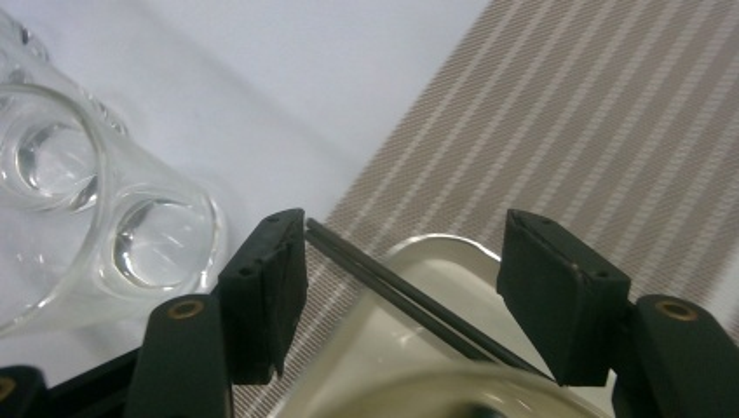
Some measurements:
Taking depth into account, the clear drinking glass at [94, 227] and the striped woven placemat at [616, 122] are 10.2 inches apart.
